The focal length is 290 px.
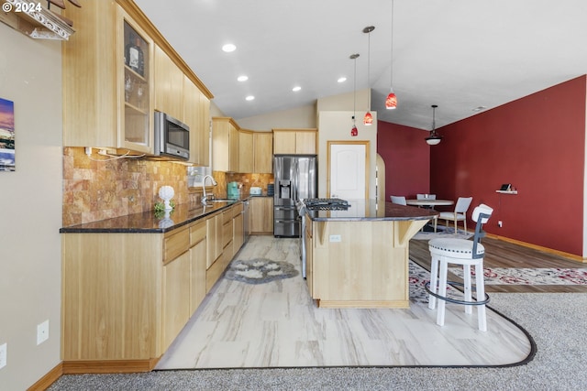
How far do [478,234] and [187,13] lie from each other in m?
3.12

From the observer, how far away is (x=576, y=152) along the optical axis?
4488mm

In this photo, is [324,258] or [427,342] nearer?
[427,342]

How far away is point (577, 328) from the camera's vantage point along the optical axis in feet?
7.63

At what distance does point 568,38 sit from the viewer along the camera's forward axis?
11.7ft

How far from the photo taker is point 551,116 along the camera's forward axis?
4898 mm

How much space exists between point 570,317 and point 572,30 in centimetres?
328

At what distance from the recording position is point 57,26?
1.36 meters

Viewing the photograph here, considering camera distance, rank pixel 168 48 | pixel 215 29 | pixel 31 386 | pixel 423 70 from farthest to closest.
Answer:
1. pixel 423 70
2. pixel 215 29
3. pixel 168 48
4. pixel 31 386

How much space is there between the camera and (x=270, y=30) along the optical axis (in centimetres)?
325

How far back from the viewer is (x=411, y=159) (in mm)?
8992

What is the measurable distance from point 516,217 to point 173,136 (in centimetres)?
628

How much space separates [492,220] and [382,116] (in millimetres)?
3984

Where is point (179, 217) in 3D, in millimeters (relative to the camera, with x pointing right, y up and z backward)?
(-906, -175, -2291)

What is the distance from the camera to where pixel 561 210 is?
473 cm

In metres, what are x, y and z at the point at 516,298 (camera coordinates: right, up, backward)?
(2.25, -1.05, -2.92)

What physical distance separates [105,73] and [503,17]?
422 cm

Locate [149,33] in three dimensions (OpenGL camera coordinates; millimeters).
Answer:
(-1074, 1215, -2162)

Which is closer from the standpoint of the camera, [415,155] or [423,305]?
[423,305]

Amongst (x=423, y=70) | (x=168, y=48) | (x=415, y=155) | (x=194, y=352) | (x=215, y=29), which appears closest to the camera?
(x=194, y=352)

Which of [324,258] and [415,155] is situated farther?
[415,155]

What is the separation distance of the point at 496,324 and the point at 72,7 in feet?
12.4

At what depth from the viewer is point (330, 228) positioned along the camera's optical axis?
2.65 metres
